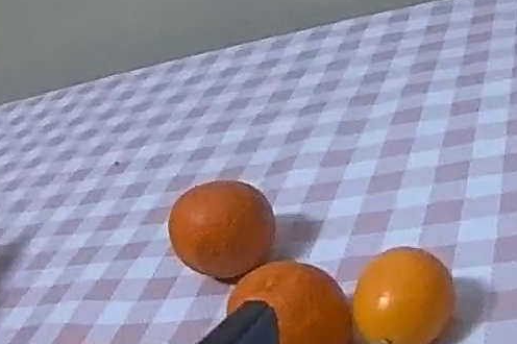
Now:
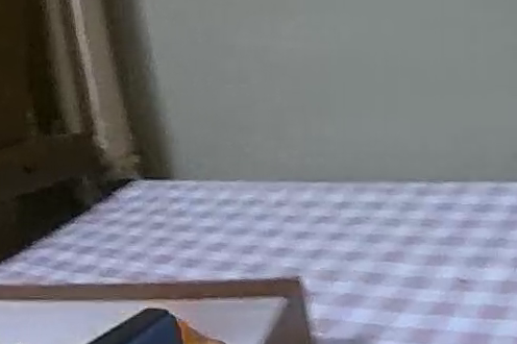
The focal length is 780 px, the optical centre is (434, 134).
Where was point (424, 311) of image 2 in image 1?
[78, 201]
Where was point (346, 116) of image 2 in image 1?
[45, 25]
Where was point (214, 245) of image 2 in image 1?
out of view
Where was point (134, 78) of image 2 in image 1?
out of view
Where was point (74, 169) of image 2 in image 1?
out of view
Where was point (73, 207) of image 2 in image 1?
out of view
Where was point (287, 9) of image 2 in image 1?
out of view
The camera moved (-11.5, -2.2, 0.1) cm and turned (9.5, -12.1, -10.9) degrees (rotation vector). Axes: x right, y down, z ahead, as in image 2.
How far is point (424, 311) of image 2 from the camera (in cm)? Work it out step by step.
Same point in image 1: (78, 201)
Lens distortion: too large to triangulate
Depth by eye: about 42.0 cm
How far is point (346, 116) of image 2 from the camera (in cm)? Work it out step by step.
Same point in image 1: (45, 25)
Lens distortion: too large to triangulate
Depth by eye: about 69.9 cm
